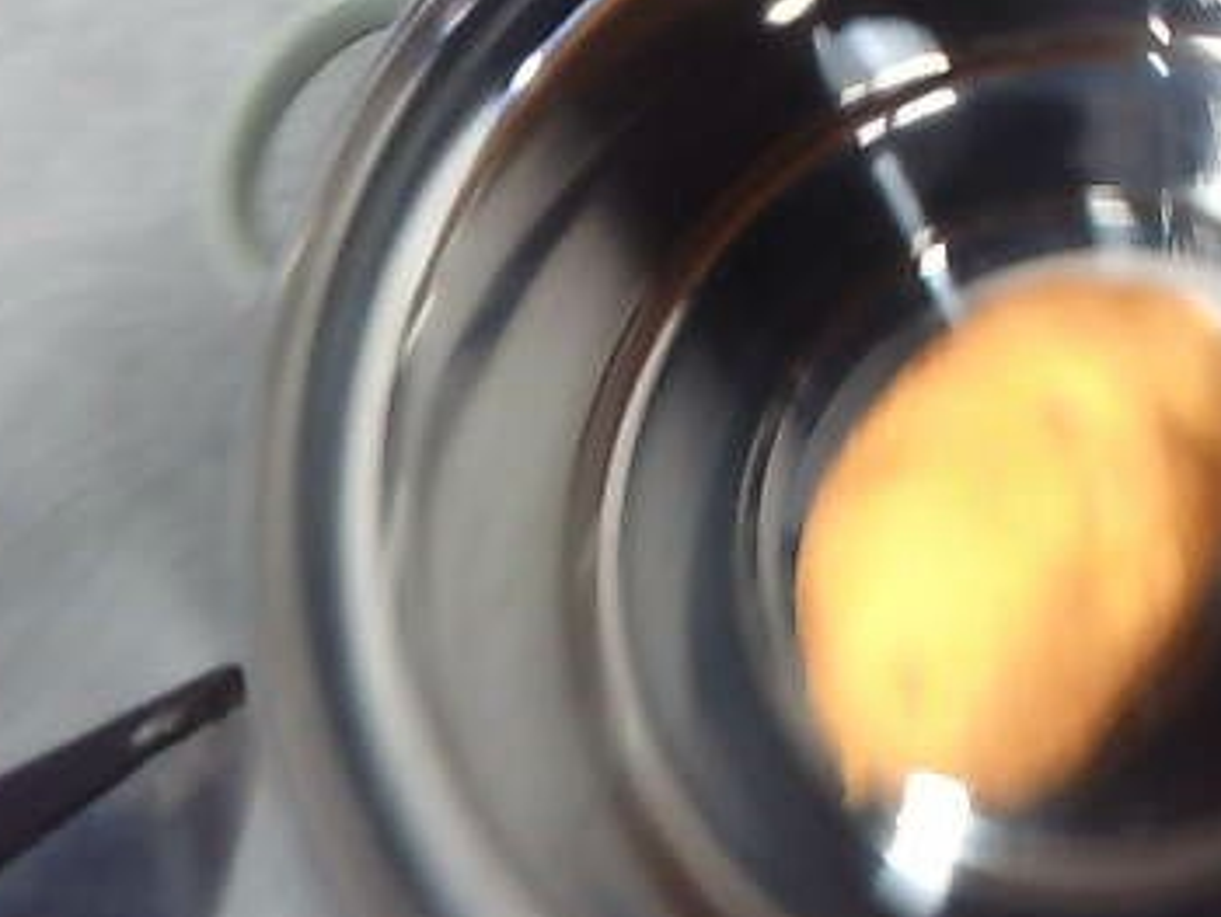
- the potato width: 2.4in.
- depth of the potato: 9.2in.
